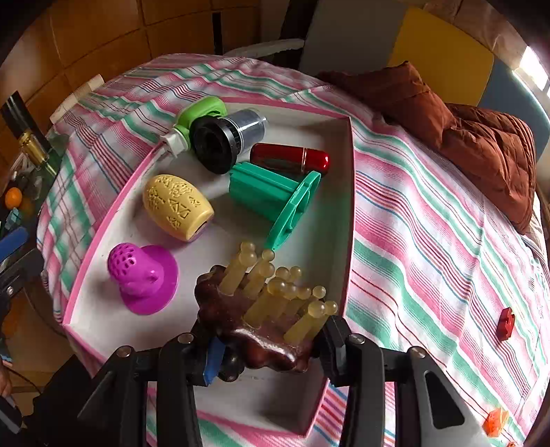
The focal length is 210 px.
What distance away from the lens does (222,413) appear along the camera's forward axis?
96mm

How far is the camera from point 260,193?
15.0cm

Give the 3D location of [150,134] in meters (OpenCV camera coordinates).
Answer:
(-0.174, -0.130, 0.248)

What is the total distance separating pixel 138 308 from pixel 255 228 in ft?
0.372

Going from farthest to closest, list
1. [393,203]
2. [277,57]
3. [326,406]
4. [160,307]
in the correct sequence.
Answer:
[277,57], [393,203], [160,307], [326,406]

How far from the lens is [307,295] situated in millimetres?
81

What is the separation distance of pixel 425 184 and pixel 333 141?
0.133 meters

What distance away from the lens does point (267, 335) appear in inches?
2.78

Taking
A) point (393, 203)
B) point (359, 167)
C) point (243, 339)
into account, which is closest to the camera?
point (243, 339)

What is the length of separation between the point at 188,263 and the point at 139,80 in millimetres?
587

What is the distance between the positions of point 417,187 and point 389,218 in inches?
3.24

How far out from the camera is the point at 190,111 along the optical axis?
0.179 metres

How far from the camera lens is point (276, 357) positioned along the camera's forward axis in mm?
67

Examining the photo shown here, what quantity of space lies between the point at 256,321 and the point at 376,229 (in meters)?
0.145

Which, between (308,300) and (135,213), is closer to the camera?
(308,300)

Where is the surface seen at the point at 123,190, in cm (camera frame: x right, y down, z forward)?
(-13.2, -3.1, 15.2)

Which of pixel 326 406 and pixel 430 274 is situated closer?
pixel 326 406

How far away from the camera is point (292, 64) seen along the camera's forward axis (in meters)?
0.810

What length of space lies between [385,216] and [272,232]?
0.114m

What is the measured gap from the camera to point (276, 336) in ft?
0.236

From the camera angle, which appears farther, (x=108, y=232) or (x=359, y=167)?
(x=359, y=167)

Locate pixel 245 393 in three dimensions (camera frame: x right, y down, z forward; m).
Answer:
(-0.019, 0.110, 0.106)

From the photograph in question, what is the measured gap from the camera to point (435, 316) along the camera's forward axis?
142mm
